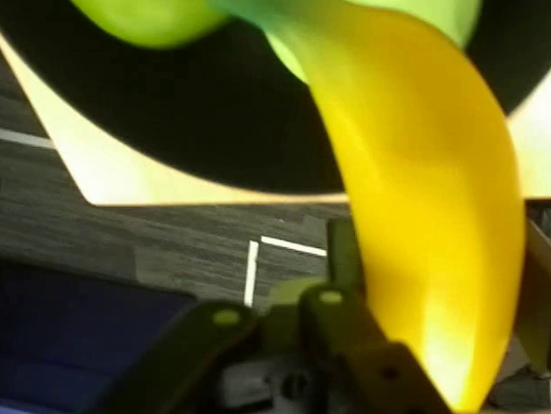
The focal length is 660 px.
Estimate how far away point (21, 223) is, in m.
1.738
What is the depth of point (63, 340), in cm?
165.4
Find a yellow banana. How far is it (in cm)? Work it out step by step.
Location: (405, 101)
Edges: (344, 182), (497, 103)
Size in the image = √((497 - 344)² + (182 - 103)²) = 172 px
Real size ≈ 3.4 cm
Depth = focal length × real size / size in the image = 660 × 3.4 / 172 = 13.0 cm
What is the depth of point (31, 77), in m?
0.286
